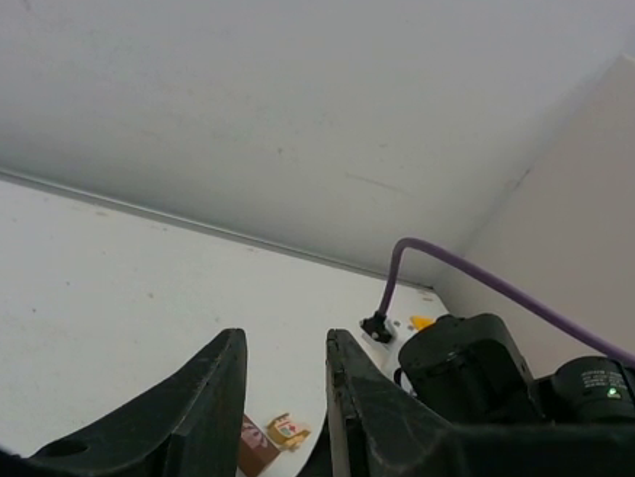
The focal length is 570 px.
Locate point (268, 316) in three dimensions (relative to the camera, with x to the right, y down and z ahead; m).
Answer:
(-0.069, 0.108, 0.781)

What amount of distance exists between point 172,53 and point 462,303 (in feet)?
2.389

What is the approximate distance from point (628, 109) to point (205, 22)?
705 millimetres

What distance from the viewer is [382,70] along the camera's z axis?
864 mm

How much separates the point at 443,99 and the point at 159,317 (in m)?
0.572

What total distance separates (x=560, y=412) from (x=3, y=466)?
1.225 feet

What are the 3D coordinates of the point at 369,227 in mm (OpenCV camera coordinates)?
(95, -18, 1043)

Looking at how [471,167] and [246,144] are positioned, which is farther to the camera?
[471,167]

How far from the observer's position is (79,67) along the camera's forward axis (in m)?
0.714

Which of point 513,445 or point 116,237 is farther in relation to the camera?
point 116,237

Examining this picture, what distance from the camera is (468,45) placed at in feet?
2.916

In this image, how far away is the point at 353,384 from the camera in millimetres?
101

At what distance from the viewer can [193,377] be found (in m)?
0.104

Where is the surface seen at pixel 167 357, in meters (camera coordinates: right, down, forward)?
(-0.167, 0.132, 0.620)

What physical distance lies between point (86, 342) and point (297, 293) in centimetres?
36.2

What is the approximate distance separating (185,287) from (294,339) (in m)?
0.164

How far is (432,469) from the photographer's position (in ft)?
0.129

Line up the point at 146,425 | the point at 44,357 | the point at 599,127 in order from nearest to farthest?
the point at 146,425 → the point at 44,357 → the point at 599,127

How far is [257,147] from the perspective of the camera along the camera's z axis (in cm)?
86.7

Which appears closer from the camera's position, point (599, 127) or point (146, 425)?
point (146, 425)

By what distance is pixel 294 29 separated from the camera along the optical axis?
2.565 ft

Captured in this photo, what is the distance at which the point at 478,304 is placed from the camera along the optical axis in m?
1.112

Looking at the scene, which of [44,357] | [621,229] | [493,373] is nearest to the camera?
[493,373]
